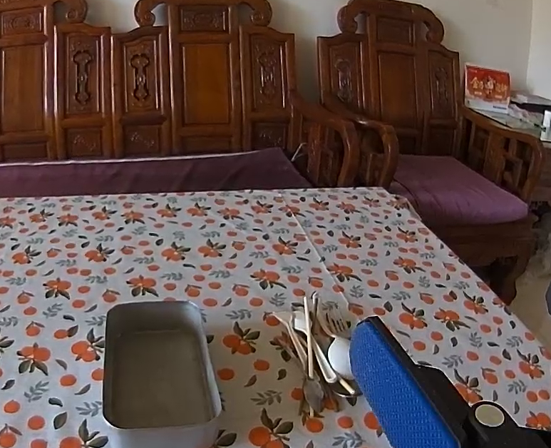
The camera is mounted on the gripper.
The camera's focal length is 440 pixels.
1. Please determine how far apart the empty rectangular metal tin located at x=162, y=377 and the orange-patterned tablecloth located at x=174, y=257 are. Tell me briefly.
It's about 0.29 m.
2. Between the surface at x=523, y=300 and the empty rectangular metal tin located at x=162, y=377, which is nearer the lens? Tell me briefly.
The closer one is the empty rectangular metal tin located at x=162, y=377.
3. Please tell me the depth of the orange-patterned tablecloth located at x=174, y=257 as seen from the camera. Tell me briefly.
Estimated at 0.76 m.
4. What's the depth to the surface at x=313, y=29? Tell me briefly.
The surface at x=313, y=29 sits about 1.67 m away.
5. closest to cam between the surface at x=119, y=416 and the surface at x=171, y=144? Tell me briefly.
That's the surface at x=119, y=416.
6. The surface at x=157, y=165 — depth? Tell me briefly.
1.46 m from the camera.
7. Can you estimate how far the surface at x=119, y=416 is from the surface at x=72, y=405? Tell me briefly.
I get 0.06 m.
